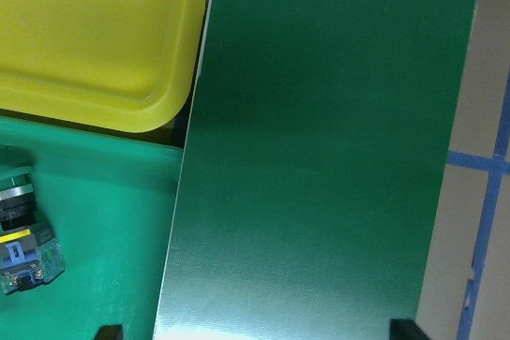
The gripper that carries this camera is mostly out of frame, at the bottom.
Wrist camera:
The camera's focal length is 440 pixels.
- Nearest to the fingers out of the green tray at pixel (105, 189) and the yellow tray at pixel (82, 36)?
1) the yellow tray 2) the green tray
- 2
